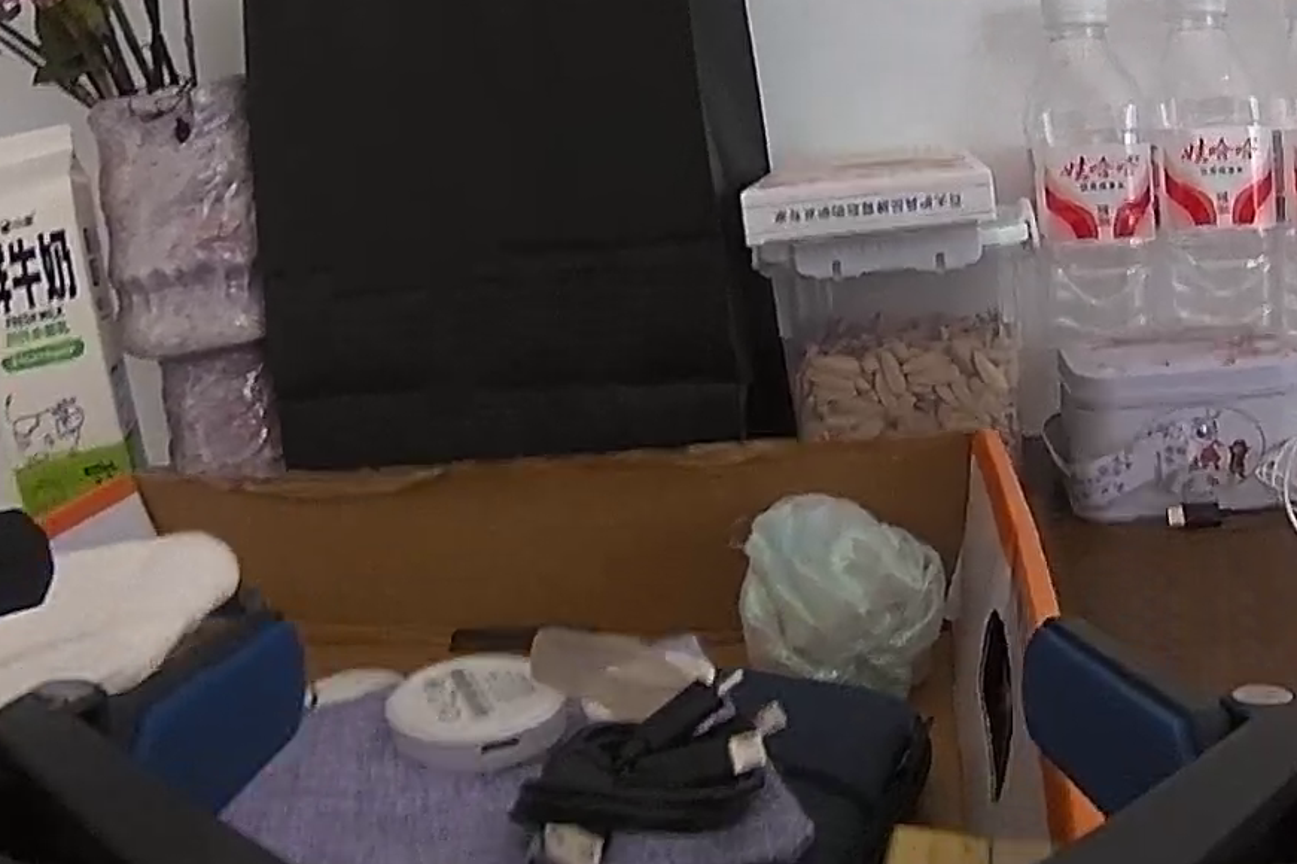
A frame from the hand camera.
> If the arm reached for the image centre instead of the seed jar, which way would it need to shift to reach the seed jar, left or right?
right
> If this scene were split into depth-ordered layers for compositing, would the layer for the dark pouch sit below the layer for the seed jar?
no
> Once the photo is flipped top to bottom, which side of the frame holds the seed jar, left or right?
right
